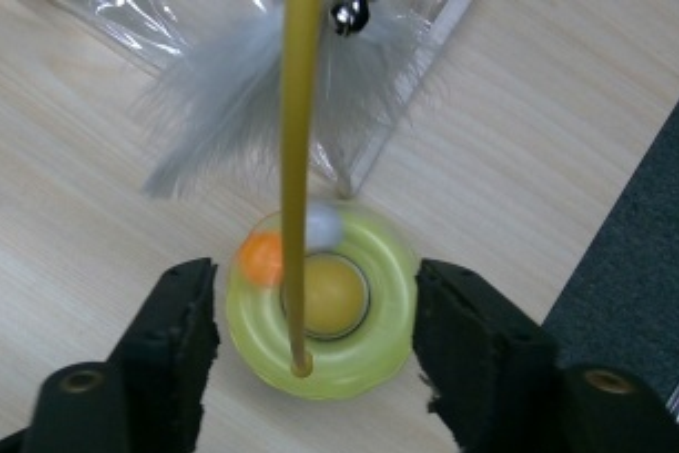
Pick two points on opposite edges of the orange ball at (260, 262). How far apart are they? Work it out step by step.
True size ≈ 2.3 cm
Edges: (260, 232), (260, 285)
Size in pixels = 285 − 232 = 53 px
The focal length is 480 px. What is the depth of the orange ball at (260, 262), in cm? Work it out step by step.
Distance = focal length × true size ÷ size in pixels = 480 × 2.3 ÷ 53 = 20.8 cm
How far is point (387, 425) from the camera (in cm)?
25.2
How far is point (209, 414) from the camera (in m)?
0.25
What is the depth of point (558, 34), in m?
0.27
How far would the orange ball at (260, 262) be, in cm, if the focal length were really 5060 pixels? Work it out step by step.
Distance = focal length × true size ÷ size in pixels = 5060 × 2.3 ÷ 53 = 219.6 cm
